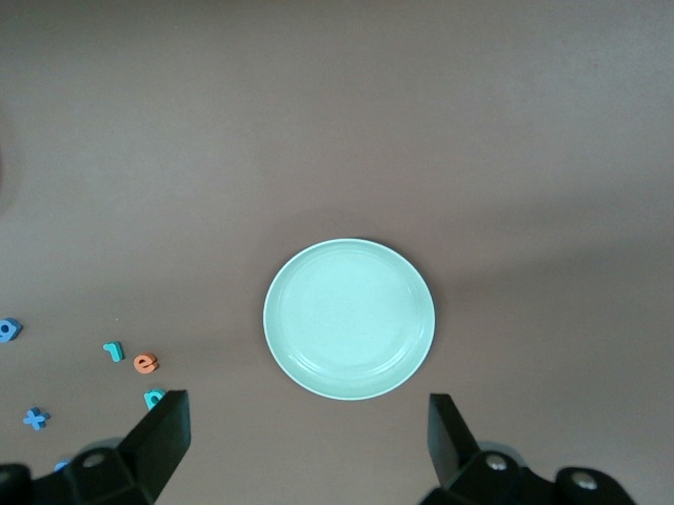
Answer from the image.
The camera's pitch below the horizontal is 78°.
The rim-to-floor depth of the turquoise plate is 19 millimetres.
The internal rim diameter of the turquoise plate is 187 millimetres.
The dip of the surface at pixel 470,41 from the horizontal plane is 0°.
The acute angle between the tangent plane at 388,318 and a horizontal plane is 3°.
